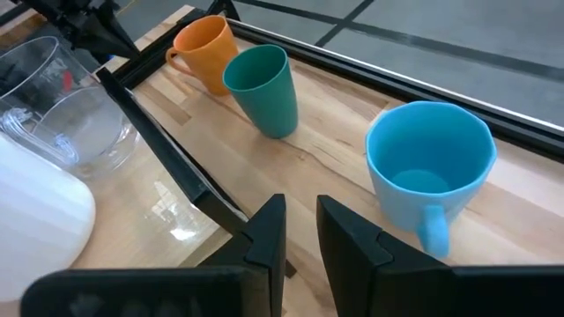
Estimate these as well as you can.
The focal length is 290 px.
Prompt: Measure the dark green cup at pixel (257, 75) for me, longest side. A rough figure will do.
Response: 113 mm.

Prompt: What does the dark green cup at pixel (257, 75) measure across? A rough figure will do.
Response: 70 mm.

Prompt: What's the depth to the light blue mug at pixel (432, 152)? A rough figure will do.
Response: 266 mm.

Prompt: Length of the light blue mug at pixel (432, 152)? A rough figure will do.
Response: 116 mm.

